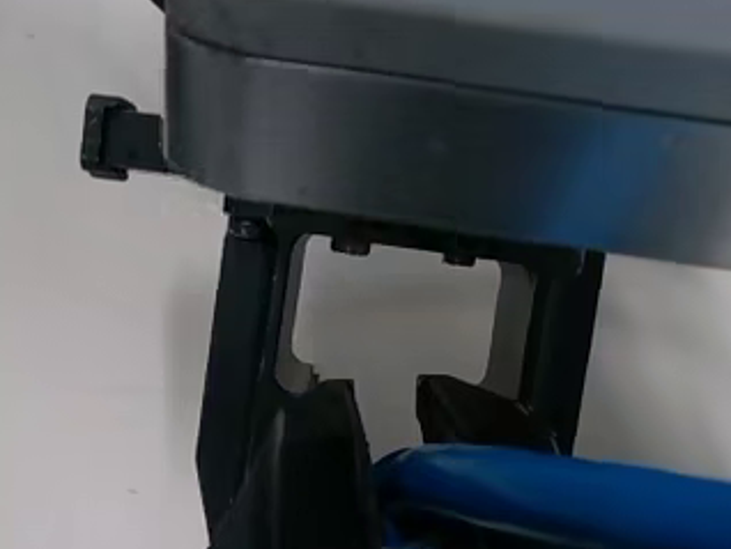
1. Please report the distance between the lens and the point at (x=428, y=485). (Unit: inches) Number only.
2.8
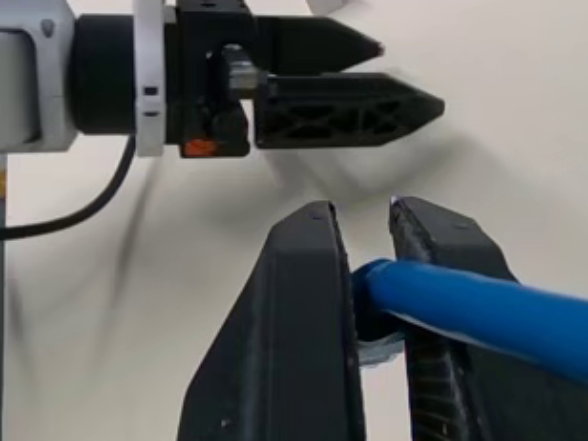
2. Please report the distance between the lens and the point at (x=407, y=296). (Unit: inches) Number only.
2.9
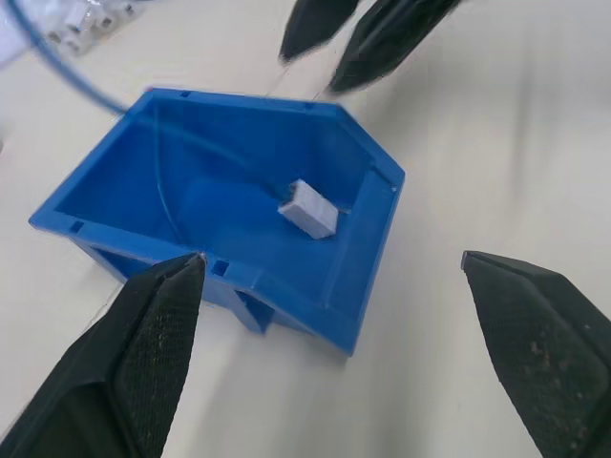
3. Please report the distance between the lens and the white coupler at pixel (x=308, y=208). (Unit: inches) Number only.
9.4
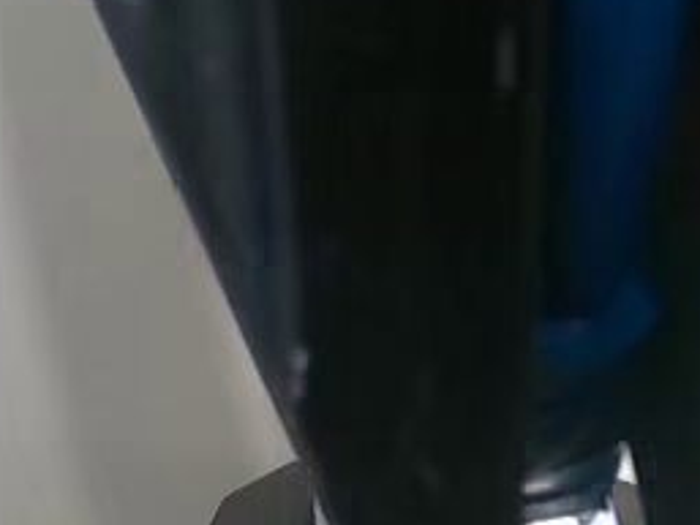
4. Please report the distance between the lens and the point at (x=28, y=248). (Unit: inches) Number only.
4.8
